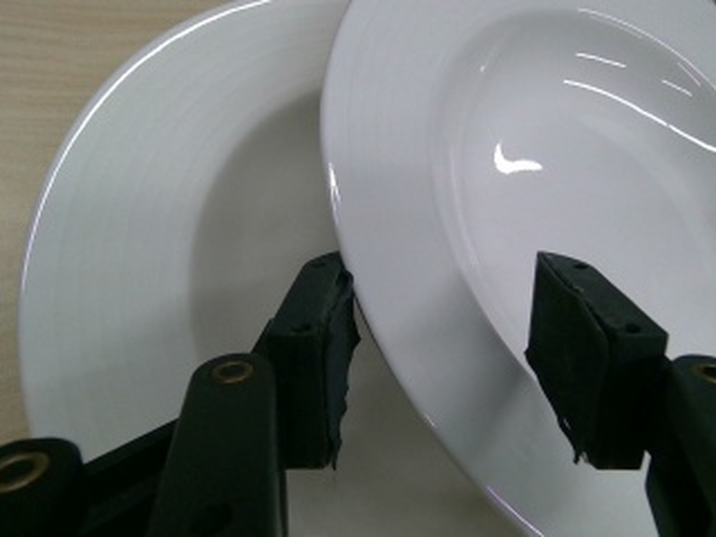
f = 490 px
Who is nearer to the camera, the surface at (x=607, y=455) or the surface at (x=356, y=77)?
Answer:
the surface at (x=607, y=455)
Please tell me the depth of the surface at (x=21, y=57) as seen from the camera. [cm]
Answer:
16.1 centimeters
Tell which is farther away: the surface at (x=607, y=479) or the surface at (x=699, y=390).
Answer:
the surface at (x=607, y=479)
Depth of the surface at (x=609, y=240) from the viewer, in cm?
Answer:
16.3 centimeters
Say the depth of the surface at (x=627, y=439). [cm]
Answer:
6.9 centimeters
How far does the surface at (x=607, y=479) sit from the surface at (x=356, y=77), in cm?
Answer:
9.6 centimeters
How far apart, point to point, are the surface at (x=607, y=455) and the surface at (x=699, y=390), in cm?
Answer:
1.9 centimeters
